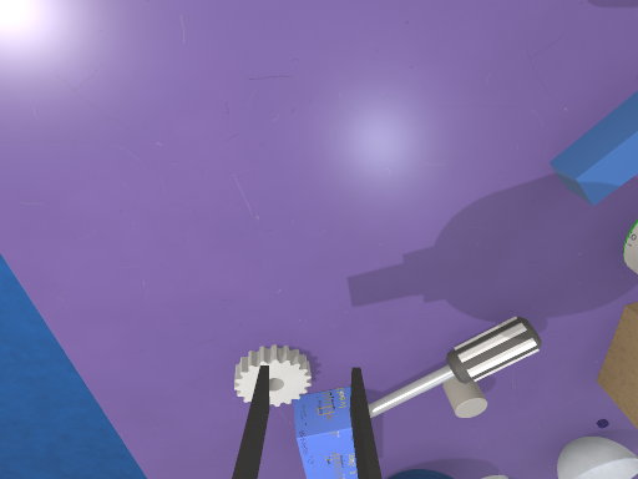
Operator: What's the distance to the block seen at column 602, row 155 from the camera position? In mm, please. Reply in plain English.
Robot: I'd estimate 193 mm.
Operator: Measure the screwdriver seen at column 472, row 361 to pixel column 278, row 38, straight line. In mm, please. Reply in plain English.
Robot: 251 mm or so.
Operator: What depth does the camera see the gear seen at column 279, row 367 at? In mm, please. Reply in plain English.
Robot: Maybe 263 mm.
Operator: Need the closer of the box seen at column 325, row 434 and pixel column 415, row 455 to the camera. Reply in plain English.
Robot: the box seen at column 325, row 434
